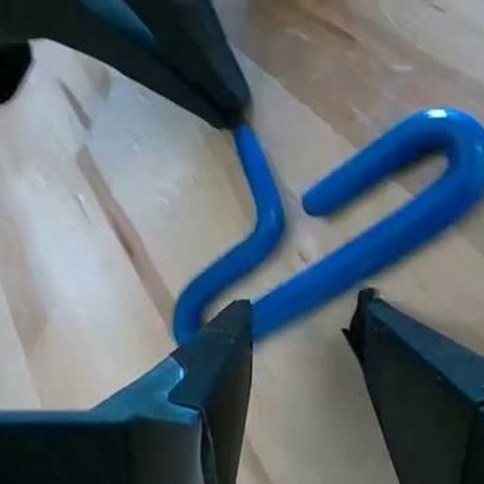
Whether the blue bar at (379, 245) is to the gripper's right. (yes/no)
Yes.
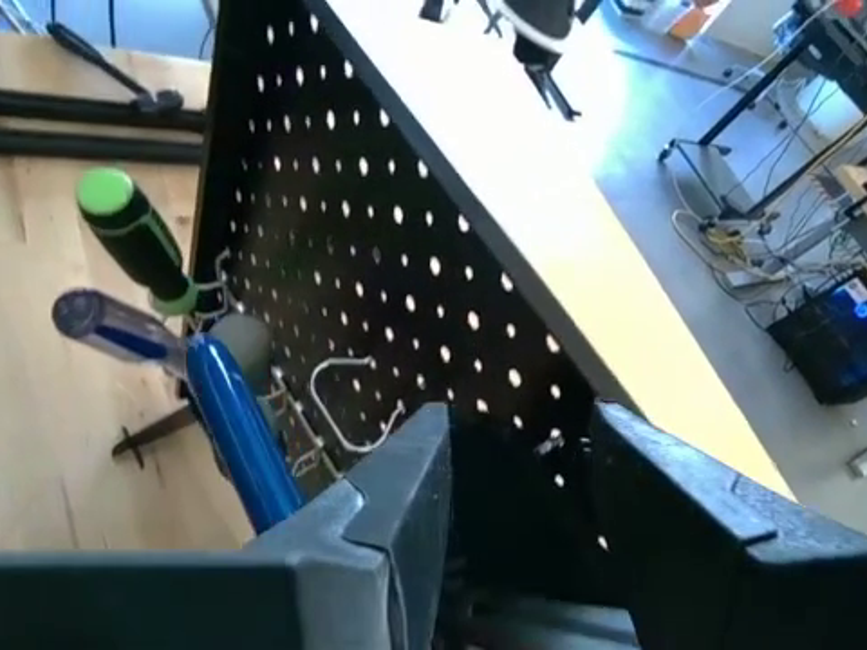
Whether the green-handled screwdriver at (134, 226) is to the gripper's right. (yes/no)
No.
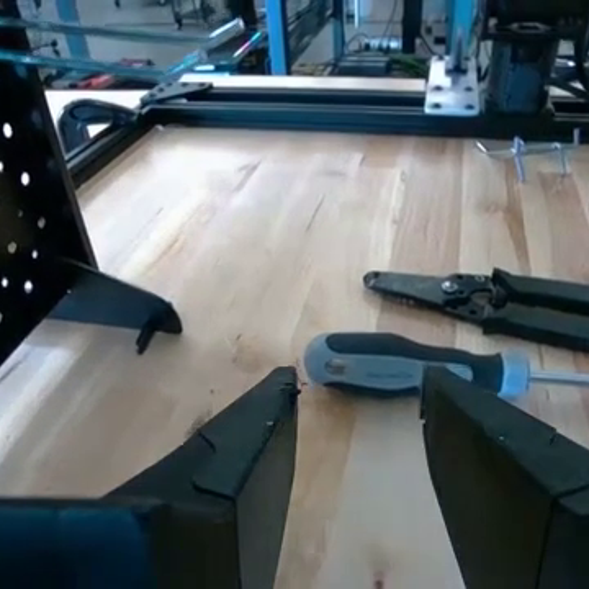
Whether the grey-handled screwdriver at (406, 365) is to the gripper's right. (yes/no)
Yes.
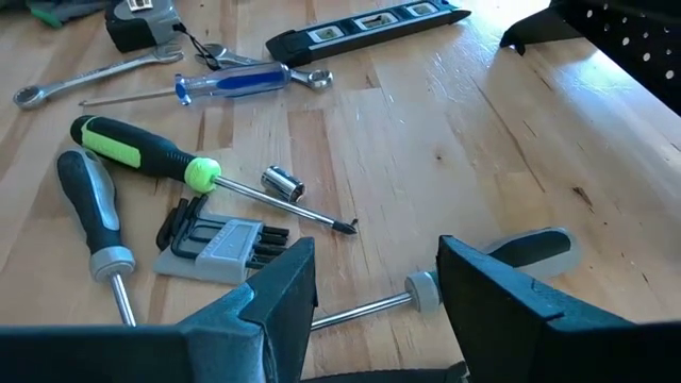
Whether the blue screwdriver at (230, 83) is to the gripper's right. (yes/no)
No.
